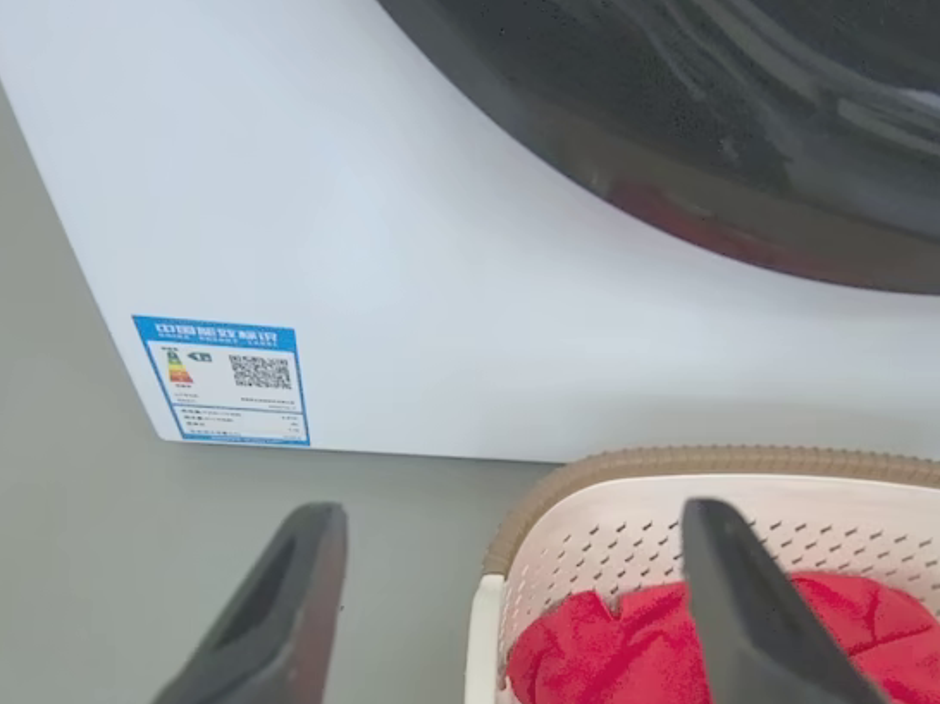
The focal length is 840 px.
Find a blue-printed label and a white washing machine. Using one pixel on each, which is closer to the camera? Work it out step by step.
Blue-printed label: at (228, 364), depth: about 39.5 cm
White washing machine: at (939, 131), depth: about 24.7 cm
Comparison: 24.7 < 39.5
Closer: white washing machine
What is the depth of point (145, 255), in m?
0.331
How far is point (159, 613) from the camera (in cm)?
42.1
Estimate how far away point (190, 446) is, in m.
0.467
